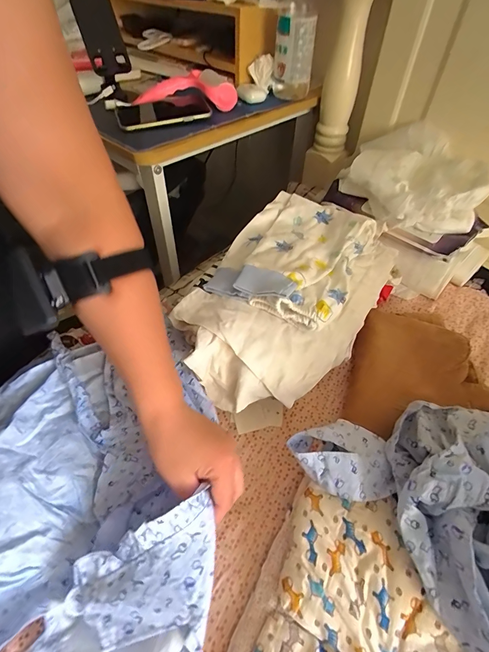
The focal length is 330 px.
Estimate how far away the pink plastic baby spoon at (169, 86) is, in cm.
57.8
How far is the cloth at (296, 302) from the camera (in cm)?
46.2
